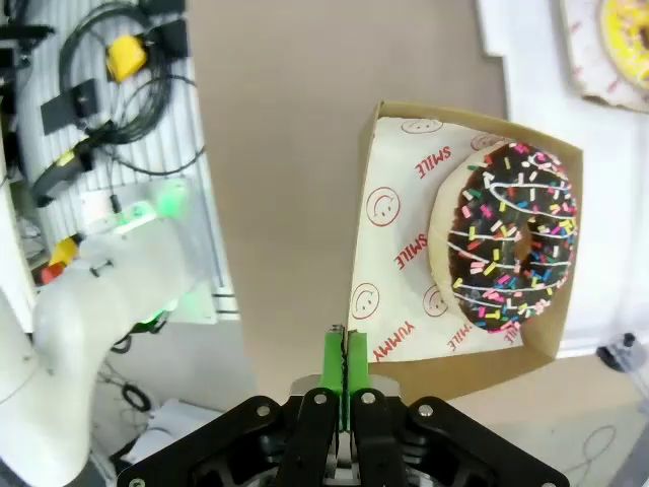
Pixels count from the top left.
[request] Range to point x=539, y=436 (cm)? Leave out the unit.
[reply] 144.7
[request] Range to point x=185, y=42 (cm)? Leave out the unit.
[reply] 41.4
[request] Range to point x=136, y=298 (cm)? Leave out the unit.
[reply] 41.7
